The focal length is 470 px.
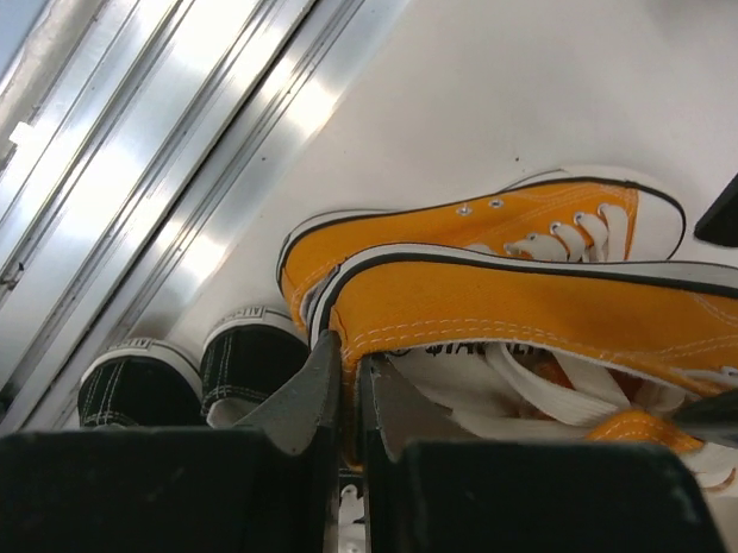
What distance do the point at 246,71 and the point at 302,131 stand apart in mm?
40

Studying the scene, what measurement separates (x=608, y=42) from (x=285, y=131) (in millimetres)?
196

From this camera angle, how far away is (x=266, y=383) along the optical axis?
231 millimetres

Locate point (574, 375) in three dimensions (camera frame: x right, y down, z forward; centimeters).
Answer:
(6.1, 2.9, 13.8)

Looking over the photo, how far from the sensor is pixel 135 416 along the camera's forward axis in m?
0.216

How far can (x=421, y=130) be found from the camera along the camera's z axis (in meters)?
0.265

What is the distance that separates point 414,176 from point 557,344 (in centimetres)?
16.5

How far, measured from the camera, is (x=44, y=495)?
3.0cm

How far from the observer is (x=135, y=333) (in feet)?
0.888

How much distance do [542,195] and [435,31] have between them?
0.346ft

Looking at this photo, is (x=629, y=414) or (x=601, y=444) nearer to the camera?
(x=601, y=444)

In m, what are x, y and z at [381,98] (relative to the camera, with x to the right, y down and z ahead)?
(0.007, -0.097, 0.254)

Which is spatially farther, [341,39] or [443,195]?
[443,195]

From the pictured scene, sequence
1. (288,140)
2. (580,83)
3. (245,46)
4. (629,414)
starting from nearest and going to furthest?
(629,414), (245,46), (288,140), (580,83)

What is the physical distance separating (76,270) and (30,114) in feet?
0.261

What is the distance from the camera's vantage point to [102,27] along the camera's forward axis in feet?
0.692

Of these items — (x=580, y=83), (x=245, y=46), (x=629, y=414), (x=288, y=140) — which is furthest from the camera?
(x=580, y=83)

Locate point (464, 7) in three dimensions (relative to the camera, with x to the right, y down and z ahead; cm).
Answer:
(5.1, -14.3, 24.7)

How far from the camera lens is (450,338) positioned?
12.2 cm

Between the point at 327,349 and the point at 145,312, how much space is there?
0.187 meters

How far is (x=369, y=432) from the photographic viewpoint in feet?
0.248

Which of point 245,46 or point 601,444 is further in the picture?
point 245,46

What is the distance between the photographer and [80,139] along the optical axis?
0.225 m
